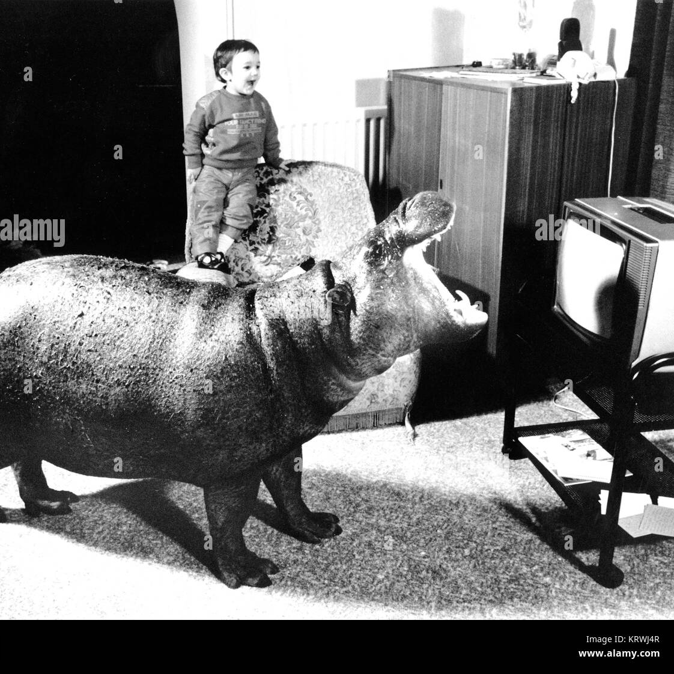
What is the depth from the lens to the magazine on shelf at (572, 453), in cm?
246.3
